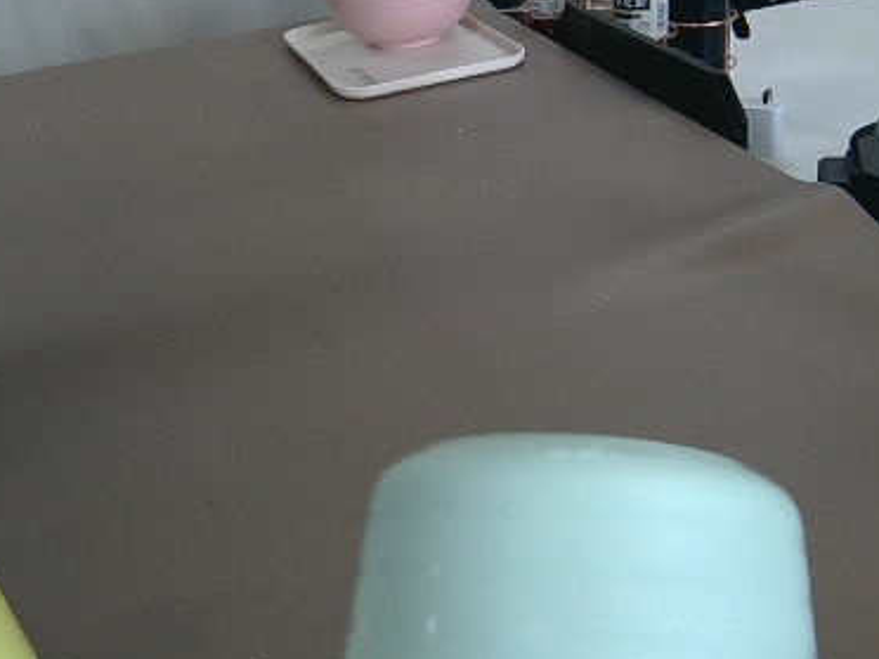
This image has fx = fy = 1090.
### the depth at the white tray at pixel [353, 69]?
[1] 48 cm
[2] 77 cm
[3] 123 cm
3

